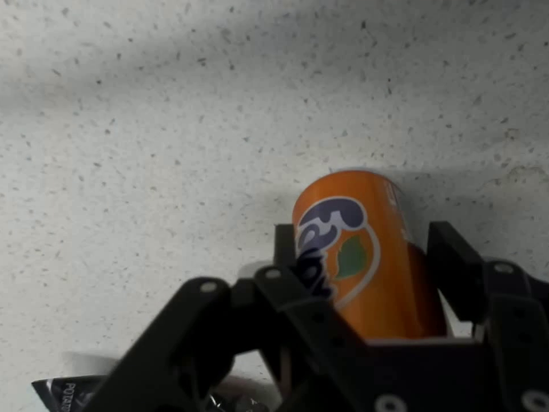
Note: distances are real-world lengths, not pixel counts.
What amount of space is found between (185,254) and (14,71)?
4.59 inches

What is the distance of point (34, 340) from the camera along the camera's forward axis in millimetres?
294

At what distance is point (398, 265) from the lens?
0.143 meters

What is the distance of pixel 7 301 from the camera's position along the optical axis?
0.271 meters

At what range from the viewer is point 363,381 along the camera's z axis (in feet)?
0.246

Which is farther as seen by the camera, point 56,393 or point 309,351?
point 56,393

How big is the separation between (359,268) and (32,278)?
21.1cm

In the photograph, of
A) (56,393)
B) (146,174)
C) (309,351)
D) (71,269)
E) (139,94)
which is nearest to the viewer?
(309,351)

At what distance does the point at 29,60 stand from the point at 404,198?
0.174 meters

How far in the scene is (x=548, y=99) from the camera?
16.6cm

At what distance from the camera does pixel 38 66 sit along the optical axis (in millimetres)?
176

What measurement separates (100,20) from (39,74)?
0.039m

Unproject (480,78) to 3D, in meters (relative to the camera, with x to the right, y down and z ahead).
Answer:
(0.081, -0.050, 0.163)

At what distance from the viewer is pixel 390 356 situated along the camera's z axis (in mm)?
91

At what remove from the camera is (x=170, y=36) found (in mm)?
164

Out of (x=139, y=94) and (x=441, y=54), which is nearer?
(x=441, y=54)

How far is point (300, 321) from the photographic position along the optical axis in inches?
3.75

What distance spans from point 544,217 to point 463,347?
0.457 ft

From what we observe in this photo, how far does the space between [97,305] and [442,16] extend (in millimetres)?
246

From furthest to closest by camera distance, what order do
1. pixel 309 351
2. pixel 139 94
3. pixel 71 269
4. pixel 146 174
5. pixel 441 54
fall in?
pixel 71 269 > pixel 146 174 > pixel 139 94 > pixel 441 54 > pixel 309 351

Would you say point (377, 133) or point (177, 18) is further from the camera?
point (377, 133)

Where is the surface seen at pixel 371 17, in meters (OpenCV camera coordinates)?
(0.036, -0.069, 0.153)

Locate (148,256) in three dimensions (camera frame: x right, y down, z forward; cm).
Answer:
(-7.0, 2.8, 23.8)
